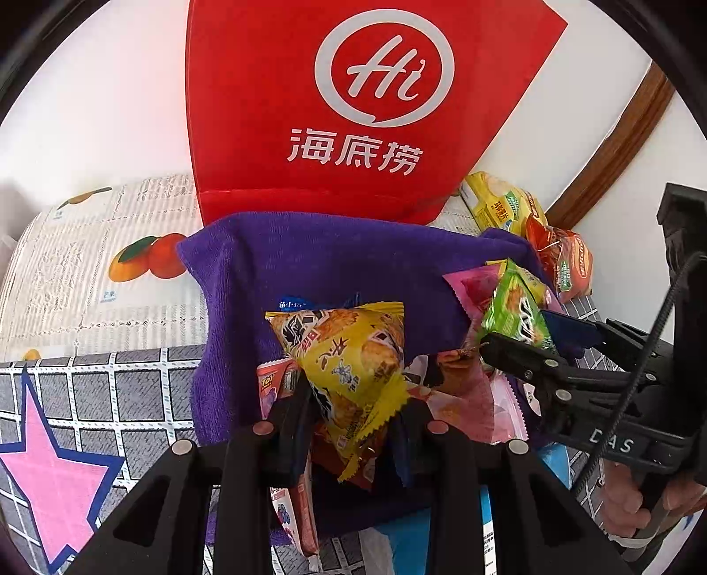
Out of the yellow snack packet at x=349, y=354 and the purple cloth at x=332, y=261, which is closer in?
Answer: That's the yellow snack packet.
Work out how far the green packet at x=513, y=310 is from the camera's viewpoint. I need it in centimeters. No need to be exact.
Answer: I'd say 18 centimeters.
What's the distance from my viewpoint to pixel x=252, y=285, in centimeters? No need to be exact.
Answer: I'd estimate 18 centimeters.
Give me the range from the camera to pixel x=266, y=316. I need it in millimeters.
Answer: Its depth is about 134 millimeters.
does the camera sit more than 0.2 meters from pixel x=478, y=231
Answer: yes
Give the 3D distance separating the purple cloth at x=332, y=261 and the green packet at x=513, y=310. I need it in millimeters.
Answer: Somewhere around 145 millimeters.
